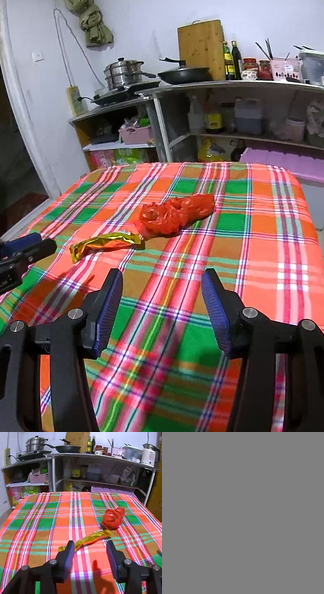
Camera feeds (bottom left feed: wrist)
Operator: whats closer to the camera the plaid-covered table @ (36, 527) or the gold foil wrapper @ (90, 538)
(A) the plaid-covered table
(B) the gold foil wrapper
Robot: B
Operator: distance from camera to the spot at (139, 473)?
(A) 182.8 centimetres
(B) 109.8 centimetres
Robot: B
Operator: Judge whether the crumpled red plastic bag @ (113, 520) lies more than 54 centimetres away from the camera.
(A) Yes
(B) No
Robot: B
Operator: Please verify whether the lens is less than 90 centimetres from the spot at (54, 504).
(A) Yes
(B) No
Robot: A
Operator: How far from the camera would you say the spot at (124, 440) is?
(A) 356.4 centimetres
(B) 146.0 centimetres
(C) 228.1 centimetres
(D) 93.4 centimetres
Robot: D
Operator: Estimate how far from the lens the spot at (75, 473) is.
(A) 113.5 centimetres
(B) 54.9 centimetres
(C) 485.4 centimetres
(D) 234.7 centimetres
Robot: A
